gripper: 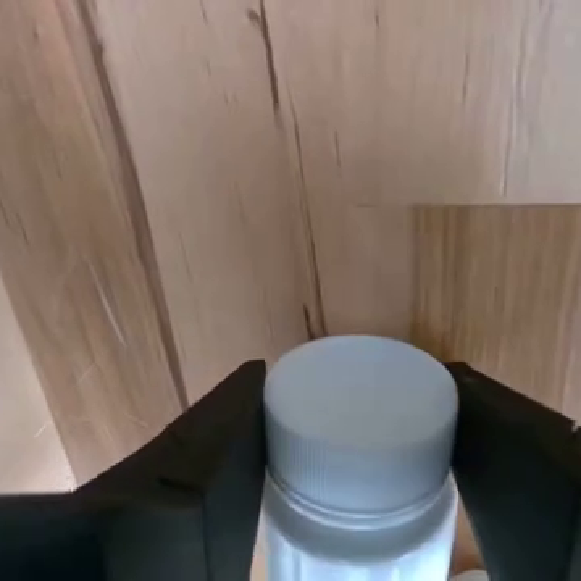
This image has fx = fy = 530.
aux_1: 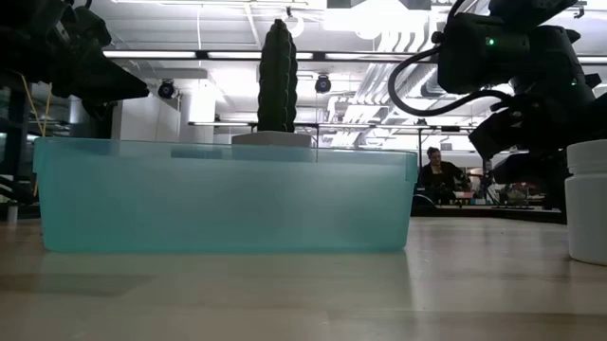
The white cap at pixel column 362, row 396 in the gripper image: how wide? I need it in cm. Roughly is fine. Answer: 3 cm.
